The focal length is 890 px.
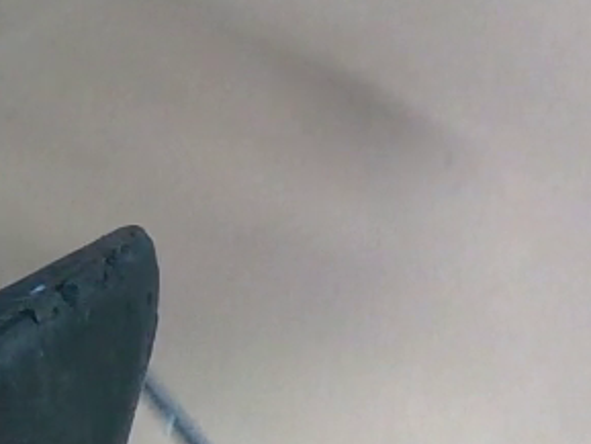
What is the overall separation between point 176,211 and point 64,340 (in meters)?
0.101

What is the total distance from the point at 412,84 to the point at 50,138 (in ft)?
0.280

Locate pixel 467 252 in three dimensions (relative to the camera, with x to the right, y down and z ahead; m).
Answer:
(0.045, 0.008, 0.229)

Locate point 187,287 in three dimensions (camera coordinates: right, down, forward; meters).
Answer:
(-0.025, 0.015, 0.224)

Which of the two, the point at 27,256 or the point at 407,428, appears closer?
the point at 27,256

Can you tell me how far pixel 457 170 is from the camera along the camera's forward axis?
22.3cm

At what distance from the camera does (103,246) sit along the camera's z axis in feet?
0.460

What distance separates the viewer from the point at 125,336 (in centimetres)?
14.1

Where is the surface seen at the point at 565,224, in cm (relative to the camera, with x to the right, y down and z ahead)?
(7.2, 0.1, 23.0)

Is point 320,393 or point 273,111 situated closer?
point 273,111

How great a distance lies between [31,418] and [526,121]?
0.494 ft

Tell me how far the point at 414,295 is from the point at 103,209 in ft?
0.262

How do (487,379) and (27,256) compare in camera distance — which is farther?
(487,379)

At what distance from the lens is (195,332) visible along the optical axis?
0.227 m

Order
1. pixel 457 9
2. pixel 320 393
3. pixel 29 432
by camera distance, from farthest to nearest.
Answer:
pixel 320 393 → pixel 457 9 → pixel 29 432

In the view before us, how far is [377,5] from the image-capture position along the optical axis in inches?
8.26

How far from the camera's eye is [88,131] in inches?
8.33

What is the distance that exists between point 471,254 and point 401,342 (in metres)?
0.029

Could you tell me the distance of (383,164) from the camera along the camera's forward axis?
0.221 m

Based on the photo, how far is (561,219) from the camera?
0.230 meters

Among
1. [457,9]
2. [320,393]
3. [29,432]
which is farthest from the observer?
[320,393]

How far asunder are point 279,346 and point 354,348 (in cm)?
1.9

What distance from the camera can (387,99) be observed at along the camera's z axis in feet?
0.710
